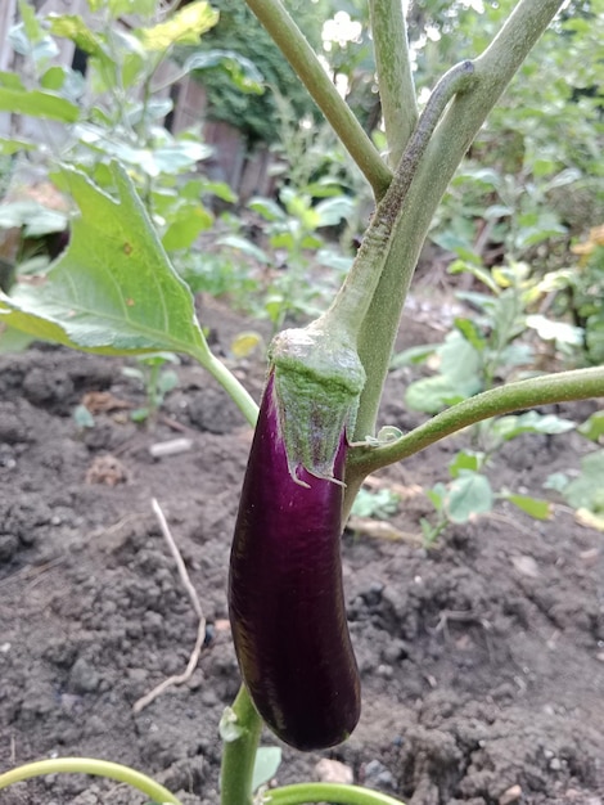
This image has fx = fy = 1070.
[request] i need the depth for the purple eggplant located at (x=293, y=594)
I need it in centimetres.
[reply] That's 42.0 centimetres.
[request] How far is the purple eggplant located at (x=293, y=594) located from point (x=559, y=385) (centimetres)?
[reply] roughly 13.0 centimetres
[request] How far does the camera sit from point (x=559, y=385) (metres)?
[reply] Close to 0.395 metres.
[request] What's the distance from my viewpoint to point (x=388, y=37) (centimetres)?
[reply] Around 42.5 centimetres.
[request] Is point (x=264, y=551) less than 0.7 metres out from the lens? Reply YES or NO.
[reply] YES
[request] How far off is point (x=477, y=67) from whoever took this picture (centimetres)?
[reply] Point (x=477, y=67) sits about 42.2 centimetres away.
